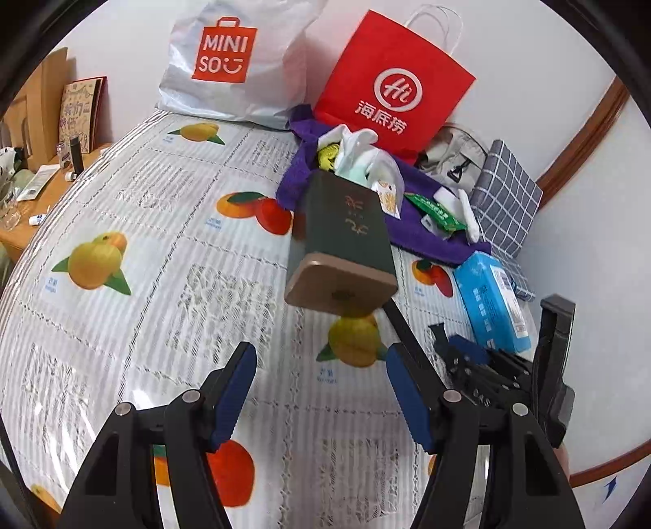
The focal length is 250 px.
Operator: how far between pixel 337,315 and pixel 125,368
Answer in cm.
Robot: As the crow flies, pixel 337,315 to pixel 125,368 is 18.3 cm.
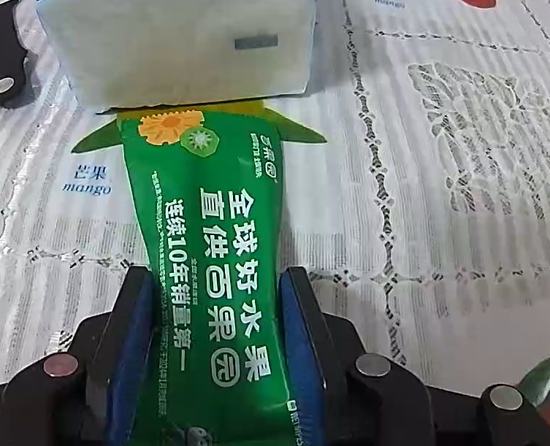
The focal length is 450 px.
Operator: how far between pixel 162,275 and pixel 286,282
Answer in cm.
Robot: As the crow flies, pixel 162,275 to pixel 286,282 is 3.3 cm.
